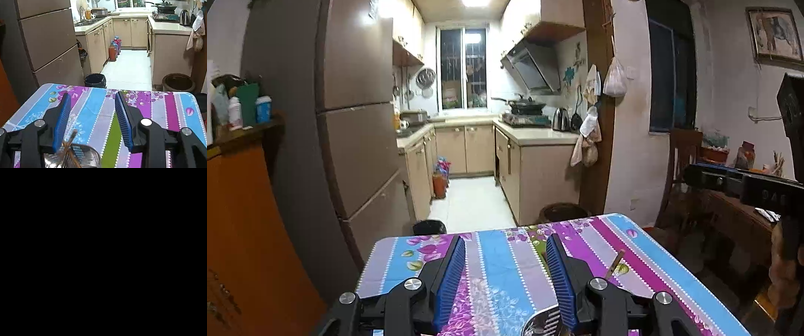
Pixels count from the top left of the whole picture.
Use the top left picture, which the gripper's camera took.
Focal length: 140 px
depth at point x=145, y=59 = 262.3cm
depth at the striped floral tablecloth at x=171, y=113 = 48.4cm
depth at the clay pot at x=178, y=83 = 147.7cm
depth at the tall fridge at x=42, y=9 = 77.7cm
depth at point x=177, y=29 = 130.8cm
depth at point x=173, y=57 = 145.8cm
